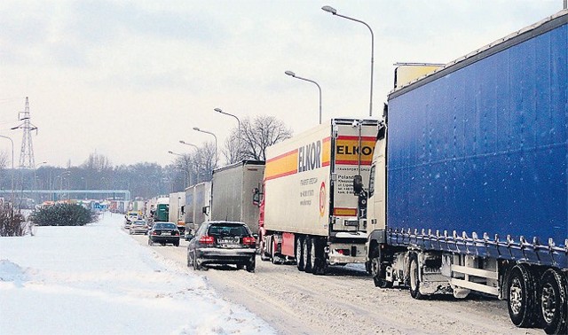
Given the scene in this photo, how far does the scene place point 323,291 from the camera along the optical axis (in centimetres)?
1941

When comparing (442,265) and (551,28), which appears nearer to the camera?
(551,28)

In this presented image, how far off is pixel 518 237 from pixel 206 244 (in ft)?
49.0

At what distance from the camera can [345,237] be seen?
907 inches

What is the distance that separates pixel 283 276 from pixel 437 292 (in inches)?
317

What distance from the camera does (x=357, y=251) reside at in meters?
22.9

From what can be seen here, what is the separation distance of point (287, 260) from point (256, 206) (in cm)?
375

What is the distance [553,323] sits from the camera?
1124cm

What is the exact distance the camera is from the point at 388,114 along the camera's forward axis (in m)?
19.0

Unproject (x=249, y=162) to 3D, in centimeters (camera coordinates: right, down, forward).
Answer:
(-136, -19, 3581)

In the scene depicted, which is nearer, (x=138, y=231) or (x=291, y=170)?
(x=291, y=170)

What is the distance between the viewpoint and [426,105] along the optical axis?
52.9ft

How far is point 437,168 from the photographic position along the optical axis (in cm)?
1538

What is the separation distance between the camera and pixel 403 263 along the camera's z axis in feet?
59.4

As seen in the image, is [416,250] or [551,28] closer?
[551,28]

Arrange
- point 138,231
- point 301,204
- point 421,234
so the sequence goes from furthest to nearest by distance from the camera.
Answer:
point 138,231 > point 301,204 > point 421,234

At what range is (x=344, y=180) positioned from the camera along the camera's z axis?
2309 centimetres

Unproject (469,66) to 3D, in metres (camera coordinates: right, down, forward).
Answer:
(2.88, -1.56, 13.95)

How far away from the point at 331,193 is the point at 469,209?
9458 mm

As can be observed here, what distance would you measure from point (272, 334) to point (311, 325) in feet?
6.01

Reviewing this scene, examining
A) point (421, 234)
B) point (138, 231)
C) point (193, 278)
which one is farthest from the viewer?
point (138, 231)

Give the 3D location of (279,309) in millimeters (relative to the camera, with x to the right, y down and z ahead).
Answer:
(-83, 2431, 15367)

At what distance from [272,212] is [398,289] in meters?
11.5
